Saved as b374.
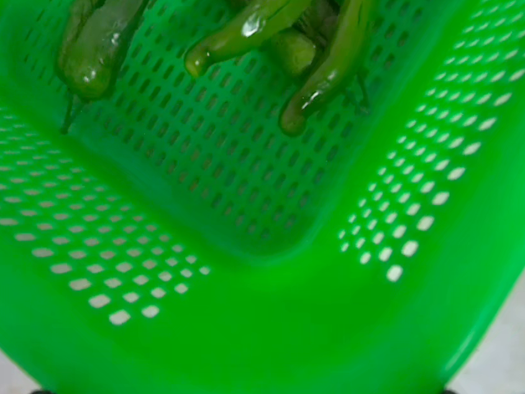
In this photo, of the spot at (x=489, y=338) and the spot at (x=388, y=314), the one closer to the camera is the spot at (x=388, y=314).
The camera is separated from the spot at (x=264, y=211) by 0.184 meters.
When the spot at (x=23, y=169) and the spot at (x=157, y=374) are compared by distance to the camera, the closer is the spot at (x=157, y=374).
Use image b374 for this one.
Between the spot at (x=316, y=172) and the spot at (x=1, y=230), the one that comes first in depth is the spot at (x=1, y=230).
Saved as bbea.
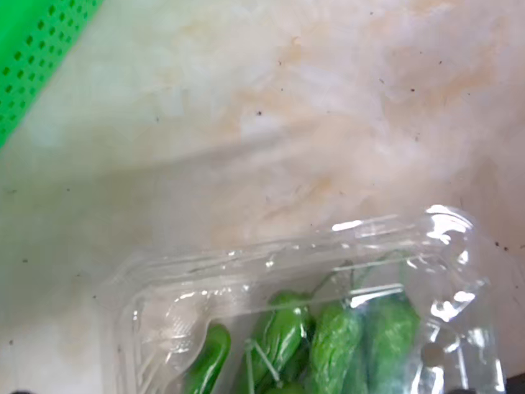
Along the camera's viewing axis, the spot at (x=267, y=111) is 0.222 meters out.
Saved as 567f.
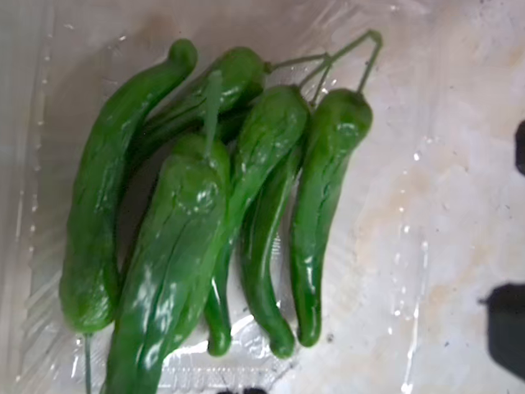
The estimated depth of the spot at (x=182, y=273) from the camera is 0.131 meters.
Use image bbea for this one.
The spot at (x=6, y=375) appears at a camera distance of 0.185 meters.
